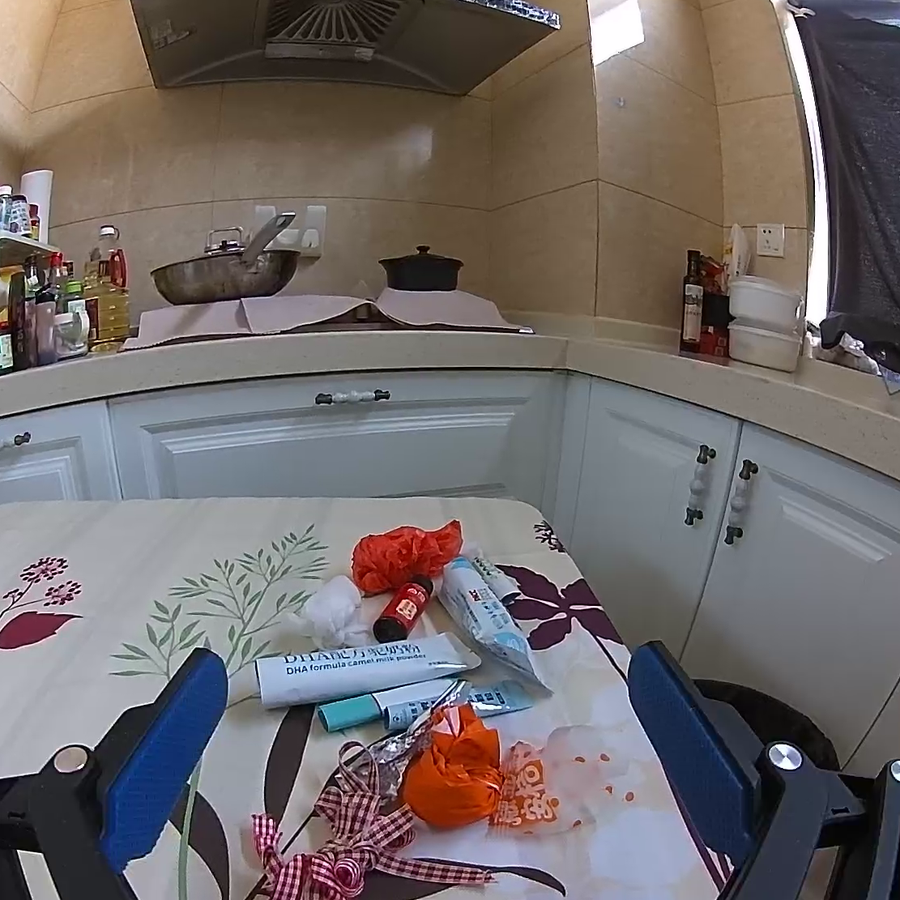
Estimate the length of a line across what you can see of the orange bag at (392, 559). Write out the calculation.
Real span ≈ 9.2 cm
Edge pixels: (352, 570), (461, 541)
Span in the image = sqrt((461 - 352)^2 + (570 - 541)^2) = 113 px
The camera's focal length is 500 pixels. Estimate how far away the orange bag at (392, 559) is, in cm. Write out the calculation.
Distance from the camera = focal length * real span / span in the image = 500 * 9.2 / 113 = 40.7 cm
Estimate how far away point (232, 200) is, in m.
1.023
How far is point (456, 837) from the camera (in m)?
0.190
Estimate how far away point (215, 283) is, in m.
0.800
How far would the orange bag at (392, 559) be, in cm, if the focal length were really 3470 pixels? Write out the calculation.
Distance from the camera = focal length * real span / span in the image = 3470 * 9.2 / 113 = 282.5 cm
